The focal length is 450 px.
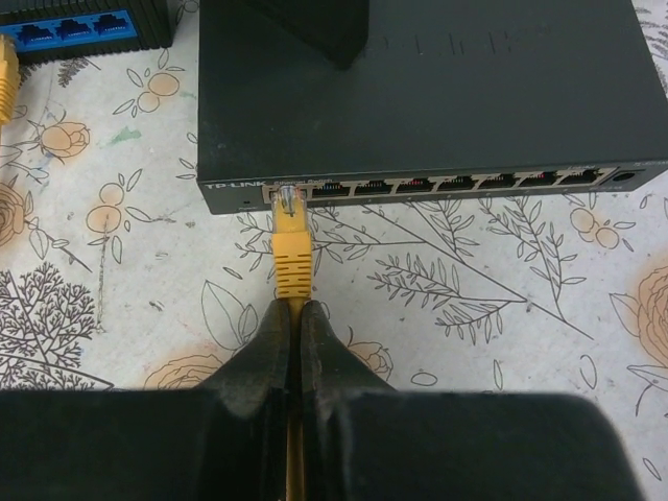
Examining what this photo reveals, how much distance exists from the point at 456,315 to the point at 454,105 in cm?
7.1

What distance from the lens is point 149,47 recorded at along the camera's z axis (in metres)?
0.181

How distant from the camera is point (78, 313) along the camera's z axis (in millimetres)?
147

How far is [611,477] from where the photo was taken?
0.032 meters

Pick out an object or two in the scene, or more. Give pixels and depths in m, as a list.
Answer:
- end port (285, 194): 0.146 m
- black switch (436, 104): 0.155 m

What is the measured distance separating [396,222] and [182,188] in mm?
80

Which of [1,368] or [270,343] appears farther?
[1,368]

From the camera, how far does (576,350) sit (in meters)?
0.157

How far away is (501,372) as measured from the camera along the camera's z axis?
0.153m

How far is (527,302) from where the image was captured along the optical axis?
161 millimetres

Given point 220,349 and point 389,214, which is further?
point 389,214

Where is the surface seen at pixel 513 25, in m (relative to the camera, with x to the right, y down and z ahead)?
(0.064, -0.080, 0.167)

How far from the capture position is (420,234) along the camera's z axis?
16.6cm

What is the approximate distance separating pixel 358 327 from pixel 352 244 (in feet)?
0.097

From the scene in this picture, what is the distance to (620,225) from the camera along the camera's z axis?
173 millimetres

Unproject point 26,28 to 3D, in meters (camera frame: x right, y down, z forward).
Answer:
(-0.117, -0.085, 0.163)

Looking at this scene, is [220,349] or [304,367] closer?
[304,367]

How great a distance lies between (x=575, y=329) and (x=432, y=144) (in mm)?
80
